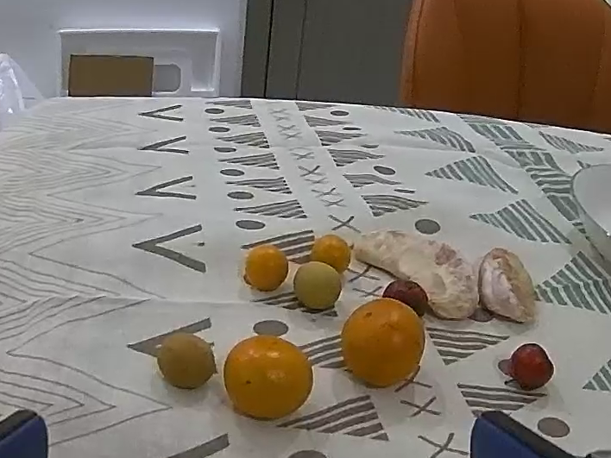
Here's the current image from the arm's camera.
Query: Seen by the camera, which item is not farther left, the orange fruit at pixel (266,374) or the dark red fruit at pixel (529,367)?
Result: the dark red fruit
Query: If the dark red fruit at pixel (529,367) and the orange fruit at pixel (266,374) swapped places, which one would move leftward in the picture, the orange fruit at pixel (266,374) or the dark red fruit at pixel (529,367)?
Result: the dark red fruit
